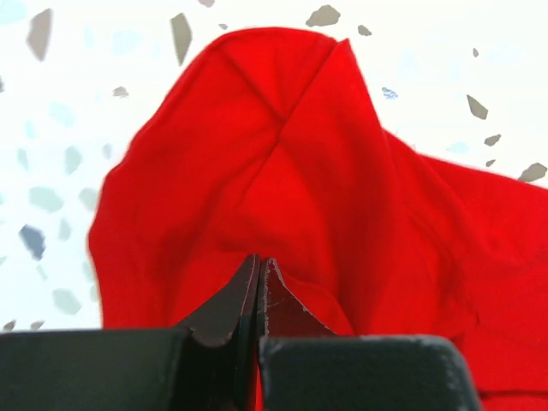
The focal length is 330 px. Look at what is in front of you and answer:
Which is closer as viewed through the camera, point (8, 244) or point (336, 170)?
point (336, 170)

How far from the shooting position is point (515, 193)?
20.1 cm

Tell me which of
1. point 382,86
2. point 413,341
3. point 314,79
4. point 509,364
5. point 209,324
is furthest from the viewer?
point 509,364

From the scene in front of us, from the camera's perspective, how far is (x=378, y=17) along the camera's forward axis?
0.18 metres

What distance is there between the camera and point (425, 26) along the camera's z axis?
18.5cm

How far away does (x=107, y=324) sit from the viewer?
0.20m

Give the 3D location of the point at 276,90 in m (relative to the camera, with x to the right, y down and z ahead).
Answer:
(-0.001, -0.062, 0.175)

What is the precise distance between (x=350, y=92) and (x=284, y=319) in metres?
0.12

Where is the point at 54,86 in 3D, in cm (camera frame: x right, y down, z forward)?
(-12.4, -6.7, 18.2)

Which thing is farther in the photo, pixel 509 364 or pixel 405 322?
pixel 509 364

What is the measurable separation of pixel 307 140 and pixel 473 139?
0.10 m

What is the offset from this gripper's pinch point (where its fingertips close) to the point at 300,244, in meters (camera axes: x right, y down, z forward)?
(0.021, -0.003, 0.045)

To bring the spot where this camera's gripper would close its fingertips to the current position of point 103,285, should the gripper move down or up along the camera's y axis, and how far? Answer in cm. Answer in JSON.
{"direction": "down", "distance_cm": 2.0}

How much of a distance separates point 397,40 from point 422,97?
0.04 meters

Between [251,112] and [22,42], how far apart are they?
12.7cm

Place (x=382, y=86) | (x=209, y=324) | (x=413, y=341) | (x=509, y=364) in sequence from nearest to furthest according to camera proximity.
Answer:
(x=413, y=341)
(x=209, y=324)
(x=382, y=86)
(x=509, y=364)

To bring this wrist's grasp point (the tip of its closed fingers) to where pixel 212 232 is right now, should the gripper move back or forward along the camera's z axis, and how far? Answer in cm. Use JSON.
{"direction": "forward", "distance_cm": 4.6}

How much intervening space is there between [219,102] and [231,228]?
70 millimetres

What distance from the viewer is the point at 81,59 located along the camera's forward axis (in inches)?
7.07

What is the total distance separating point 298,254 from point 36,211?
15.7cm

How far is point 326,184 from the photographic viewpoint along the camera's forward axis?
0.604 ft

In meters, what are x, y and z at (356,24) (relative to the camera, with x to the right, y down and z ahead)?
(0.043, -0.102, 0.183)

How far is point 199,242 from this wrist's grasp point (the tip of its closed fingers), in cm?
6.1

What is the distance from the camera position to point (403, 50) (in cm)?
18.7

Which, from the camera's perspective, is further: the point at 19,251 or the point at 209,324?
the point at 19,251

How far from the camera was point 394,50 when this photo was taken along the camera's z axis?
7.37 inches

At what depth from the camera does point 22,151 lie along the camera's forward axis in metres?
0.19
